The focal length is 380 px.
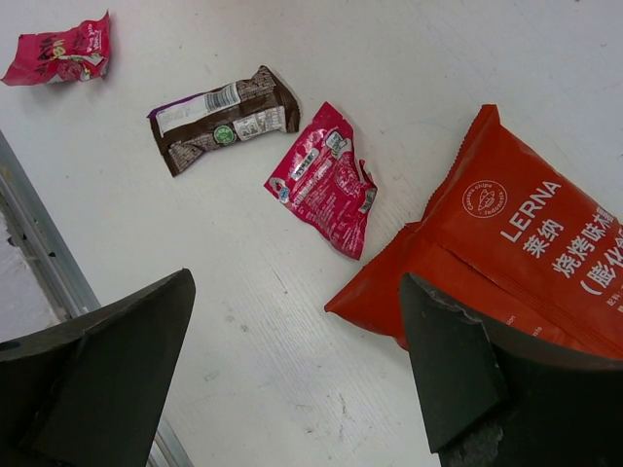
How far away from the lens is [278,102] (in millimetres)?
314

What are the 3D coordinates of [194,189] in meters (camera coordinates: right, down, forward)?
(-0.107, -0.045, 0.345)

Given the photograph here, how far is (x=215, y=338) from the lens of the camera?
0.333 m

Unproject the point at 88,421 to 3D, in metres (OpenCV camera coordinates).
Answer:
(-0.048, 0.039, 0.081)

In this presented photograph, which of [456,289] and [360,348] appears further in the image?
[360,348]

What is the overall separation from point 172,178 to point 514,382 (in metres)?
0.336

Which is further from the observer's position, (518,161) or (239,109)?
(239,109)

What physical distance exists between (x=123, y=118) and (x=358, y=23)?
0.771 feet

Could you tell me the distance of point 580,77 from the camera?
293 millimetres

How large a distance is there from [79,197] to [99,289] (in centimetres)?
9.1

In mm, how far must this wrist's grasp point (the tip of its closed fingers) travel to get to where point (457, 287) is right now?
129

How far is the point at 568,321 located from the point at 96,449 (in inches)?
8.95

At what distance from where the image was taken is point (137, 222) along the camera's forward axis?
353 millimetres

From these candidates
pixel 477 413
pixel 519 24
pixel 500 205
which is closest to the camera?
pixel 477 413

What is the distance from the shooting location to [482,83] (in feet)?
1.005

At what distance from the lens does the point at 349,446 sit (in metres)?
0.307

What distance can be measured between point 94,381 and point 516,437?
0.282 ft

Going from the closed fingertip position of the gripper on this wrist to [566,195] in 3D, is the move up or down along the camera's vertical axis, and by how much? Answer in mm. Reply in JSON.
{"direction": "up", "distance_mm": 43}

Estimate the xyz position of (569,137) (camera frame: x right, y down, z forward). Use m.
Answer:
(0.200, -0.079, 0.292)

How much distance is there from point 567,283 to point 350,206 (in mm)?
147

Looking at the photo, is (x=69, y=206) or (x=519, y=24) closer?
(x=519, y=24)

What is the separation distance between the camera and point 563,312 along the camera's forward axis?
0.210 metres

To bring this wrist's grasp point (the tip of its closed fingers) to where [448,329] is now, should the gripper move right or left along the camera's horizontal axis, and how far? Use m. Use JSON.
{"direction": "right", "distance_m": 0.042}

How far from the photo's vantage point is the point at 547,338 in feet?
0.697

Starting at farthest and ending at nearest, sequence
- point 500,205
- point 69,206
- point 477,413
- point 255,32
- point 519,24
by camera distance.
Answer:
point 69,206 → point 255,32 → point 519,24 → point 500,205 → point 477,413

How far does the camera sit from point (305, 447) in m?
0.314

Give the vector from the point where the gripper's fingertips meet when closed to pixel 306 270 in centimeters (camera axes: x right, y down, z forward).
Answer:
(0.1, 1.0, 17.3)
